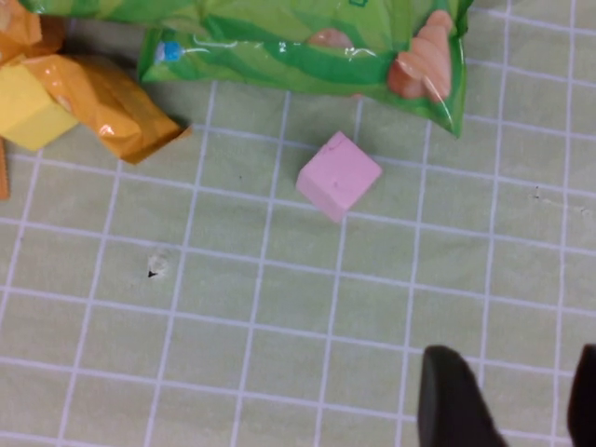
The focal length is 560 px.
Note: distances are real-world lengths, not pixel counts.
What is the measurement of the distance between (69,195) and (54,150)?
30 millimetres

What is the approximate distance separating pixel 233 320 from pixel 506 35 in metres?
0.272

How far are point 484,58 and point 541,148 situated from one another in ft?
0.241

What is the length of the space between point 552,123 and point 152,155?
268mm

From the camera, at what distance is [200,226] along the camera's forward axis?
1.143 feet

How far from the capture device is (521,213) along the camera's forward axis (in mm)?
371

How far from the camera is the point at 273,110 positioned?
368mm

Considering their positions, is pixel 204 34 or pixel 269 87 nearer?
pixel 204 34

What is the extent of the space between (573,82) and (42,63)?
13.43 inches

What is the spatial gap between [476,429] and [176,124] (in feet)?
0.954

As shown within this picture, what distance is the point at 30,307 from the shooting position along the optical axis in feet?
1.080

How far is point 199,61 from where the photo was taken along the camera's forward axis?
1.102 feet

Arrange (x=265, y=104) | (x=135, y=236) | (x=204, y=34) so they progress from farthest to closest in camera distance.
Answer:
1. (x=265, y=104)
2. (x=135, y=236)
3. (x=204, y=34)

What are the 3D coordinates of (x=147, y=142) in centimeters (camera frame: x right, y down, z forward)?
(-8.4, -5.3, 31.8)

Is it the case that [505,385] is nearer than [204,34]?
No

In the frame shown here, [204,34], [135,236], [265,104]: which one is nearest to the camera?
[204,34]

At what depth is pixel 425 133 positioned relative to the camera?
376 millimetres

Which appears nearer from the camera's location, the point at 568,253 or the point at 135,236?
the point at 135,236

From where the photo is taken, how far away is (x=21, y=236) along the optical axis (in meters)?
0.337

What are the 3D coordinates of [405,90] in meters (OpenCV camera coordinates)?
(0.064, -0.086, 0.334)

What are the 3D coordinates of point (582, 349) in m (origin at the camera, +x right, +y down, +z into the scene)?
(0.179, 0.071, 0.357)

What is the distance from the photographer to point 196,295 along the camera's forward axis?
34.0 cm

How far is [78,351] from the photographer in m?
0.327
